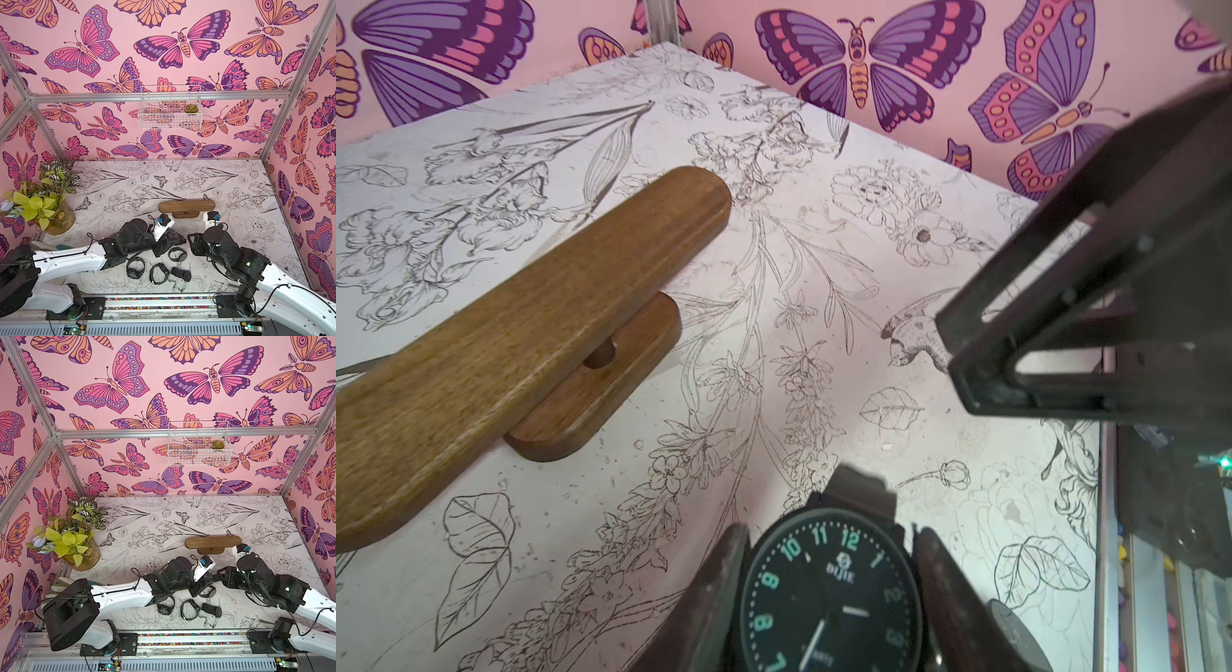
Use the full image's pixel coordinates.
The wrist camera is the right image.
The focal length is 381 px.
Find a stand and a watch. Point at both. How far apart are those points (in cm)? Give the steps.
Stand: pixel (512, 339), depth ~ 17.9 cm
Watch: pixel (831, 600), depth ~ 8.0 cm
Difference across the image ~ 15.8 cm
Depth difference = 17.9 - 8.0 = 9.9 cm
Distance = sqrt(difference across the image**2 + depth difference**2) = sqrt(15.8**2 + 9.9**2) = 18.6 cm
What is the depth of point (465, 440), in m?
0.156
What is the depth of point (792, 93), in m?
0.609
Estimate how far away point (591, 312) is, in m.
0.199
